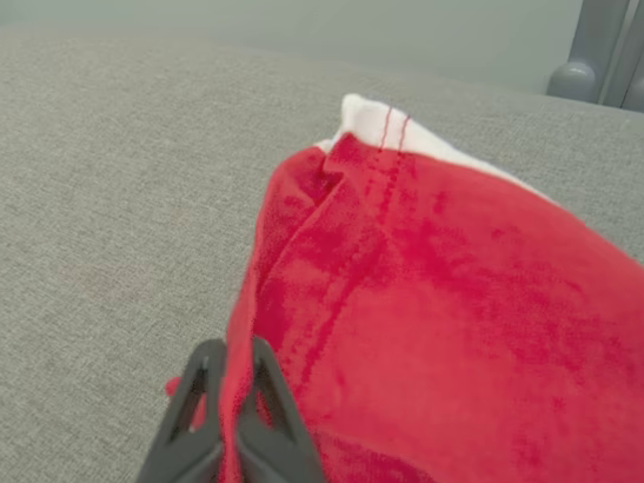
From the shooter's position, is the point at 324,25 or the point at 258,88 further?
the point at 324,25

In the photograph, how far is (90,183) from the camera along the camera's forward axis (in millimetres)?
297

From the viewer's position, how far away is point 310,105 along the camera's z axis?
0.35 m

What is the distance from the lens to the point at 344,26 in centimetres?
70.2

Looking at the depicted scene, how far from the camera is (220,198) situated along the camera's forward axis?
11.09 inches

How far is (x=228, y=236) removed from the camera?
0.858ft

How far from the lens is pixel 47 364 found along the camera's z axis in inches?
8.36

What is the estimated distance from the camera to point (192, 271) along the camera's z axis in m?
0.25

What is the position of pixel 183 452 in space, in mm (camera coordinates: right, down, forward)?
(-18, 28, 73)

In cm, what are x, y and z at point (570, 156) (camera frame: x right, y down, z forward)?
(11.3, -3.8, 30.2)

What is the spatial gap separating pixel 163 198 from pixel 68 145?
0.09m

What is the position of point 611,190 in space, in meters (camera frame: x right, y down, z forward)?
(0.122, -0.021, 0.280)

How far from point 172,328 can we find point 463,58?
532 millimetres

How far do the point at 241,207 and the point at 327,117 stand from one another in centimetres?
8.9

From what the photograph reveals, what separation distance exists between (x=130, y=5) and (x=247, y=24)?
0.20 meters

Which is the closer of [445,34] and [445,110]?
[445,110]

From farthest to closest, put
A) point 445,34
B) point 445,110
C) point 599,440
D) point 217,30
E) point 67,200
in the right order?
point 217,30 > point 445,34 > point 445,110 > point 67,200 > point 599,440

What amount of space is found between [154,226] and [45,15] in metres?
0.84

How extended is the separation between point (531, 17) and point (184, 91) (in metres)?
0.38

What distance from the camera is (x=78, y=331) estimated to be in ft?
0.73

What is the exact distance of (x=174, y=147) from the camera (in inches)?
12.45

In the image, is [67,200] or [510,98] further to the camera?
[510,98]

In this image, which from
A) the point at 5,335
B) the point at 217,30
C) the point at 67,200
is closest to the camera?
the point at 5,335
